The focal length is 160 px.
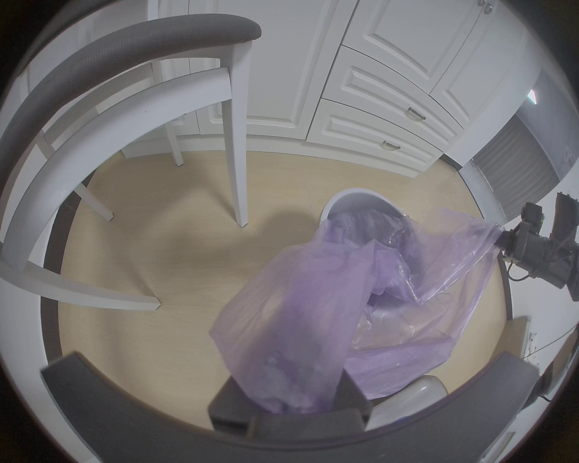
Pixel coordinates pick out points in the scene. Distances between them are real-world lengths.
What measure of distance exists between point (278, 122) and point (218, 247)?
0.464m

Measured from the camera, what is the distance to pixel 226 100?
0.139 metres

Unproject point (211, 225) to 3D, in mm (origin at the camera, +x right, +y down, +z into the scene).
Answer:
(-227, -19, 429)

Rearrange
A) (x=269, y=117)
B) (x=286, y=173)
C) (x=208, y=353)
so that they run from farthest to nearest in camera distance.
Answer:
(x=286, y=173), (x=269, y=117), (x=208, y=353)

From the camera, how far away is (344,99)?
406mm

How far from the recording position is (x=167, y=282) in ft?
1.107

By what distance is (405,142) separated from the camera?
55.9cm

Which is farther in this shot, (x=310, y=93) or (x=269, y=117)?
(x=269, y=117)

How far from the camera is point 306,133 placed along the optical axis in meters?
0.535

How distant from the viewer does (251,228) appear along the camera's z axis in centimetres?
45.3

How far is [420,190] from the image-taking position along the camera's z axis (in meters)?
0.788

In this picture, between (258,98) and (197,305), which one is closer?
(197,305)

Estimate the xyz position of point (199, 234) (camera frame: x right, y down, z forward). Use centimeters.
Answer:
(-25.8, 0.5, 41.1)

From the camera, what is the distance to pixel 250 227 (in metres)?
0.454

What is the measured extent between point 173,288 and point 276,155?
0.598 metres

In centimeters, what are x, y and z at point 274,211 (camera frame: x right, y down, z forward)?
(-4.6, -6.7, 49.5)

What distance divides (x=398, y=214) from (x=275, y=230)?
0.326 metres

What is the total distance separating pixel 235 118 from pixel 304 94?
37.9cm

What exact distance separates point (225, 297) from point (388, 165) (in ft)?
3.074

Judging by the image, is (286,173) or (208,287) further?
(286,173)

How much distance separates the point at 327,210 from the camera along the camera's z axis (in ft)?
0.762

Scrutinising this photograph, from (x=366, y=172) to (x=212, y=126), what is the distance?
708 mm

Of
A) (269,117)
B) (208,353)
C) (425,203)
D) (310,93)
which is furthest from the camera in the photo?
(425,203)
